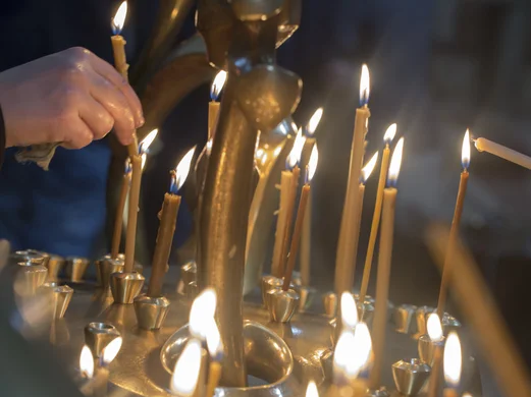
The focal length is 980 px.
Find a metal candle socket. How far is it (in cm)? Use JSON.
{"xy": [410, 376], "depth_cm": 76.8}
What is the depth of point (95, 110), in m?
0.90
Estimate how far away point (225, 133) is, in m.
0.70
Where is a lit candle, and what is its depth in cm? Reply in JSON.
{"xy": [384, 262], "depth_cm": 77.1}
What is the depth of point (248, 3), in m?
0.65
